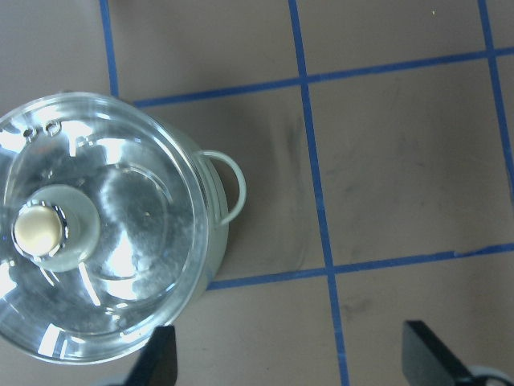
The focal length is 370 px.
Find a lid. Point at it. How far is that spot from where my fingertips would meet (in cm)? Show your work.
Where the fingertips would meet: pixel (287, 330), depth: about 16.0 cm
Lid: pixel (111, 279), depth: about 41.2 cm
Forward = object depth - fingertip depth = 41.2 - 16.0 = 25.2 cm
Right of the fingertips: about -17.8 cm
Down from the fingertips: about 3.9 cm
Distance = sqrt(forward^2 + right^2 + down^2) = sqrt(25.2^2 + (-17.8)^2 + 3.9^2) = 31.1 cm
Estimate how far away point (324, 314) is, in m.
0.451
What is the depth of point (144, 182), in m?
0.419
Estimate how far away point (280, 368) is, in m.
0.451
